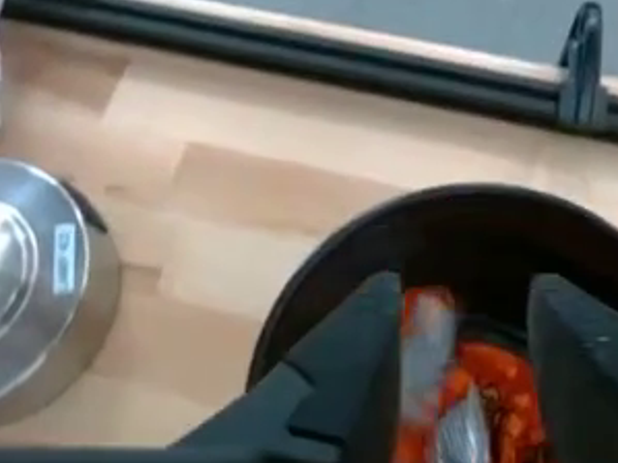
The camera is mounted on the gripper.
1. Give the 3D distance separating pixel (333, 122) and pixel (149, 213). I need it in centimeters.
11.0cm
2. Find the depth of pixel (333, 122). I need it in centimeters.
37.8cm
3. Straight-line distance, pixel (503, 311) to pixel (302, 371)? I need it in centimeters.
25.1cm
4. How much is the distance from pixel (5, 222) to pixel (348, 5)? I need it in centimeters.
123.1cm
